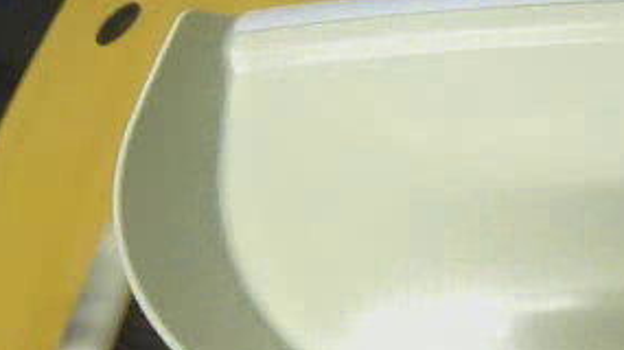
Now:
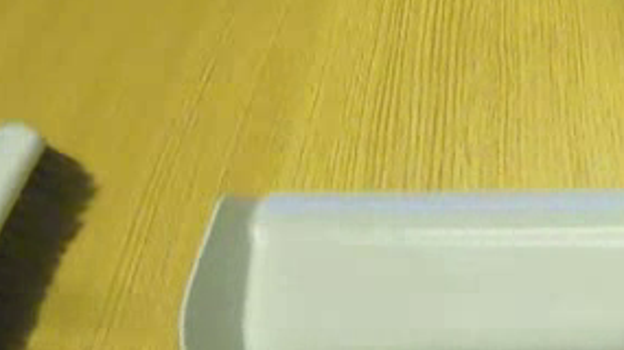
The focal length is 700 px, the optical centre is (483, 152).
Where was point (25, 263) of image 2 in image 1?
hidden
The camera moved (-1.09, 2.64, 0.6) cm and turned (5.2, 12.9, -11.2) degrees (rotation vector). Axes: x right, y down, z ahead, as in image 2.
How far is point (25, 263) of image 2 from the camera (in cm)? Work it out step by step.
Same point in image 1: hidden, so can't triangulate
Depth ≈ 31.6 cm
